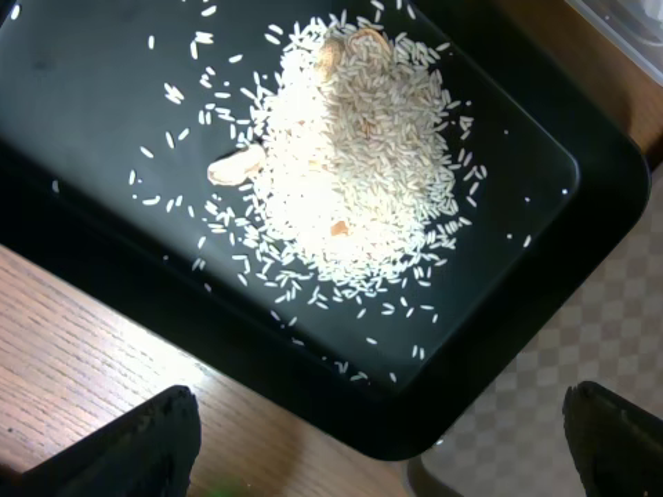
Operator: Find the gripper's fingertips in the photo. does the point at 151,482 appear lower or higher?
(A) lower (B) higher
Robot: (A) lower
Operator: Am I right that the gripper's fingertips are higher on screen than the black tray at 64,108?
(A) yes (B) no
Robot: (B) no
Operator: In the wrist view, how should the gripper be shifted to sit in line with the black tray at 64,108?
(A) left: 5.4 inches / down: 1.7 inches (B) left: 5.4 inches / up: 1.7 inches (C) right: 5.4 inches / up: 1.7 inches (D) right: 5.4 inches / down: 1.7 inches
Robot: (B) left: 5.4 inches / up: 1.7 inches
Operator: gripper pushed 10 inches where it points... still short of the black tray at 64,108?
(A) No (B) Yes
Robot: (A) No
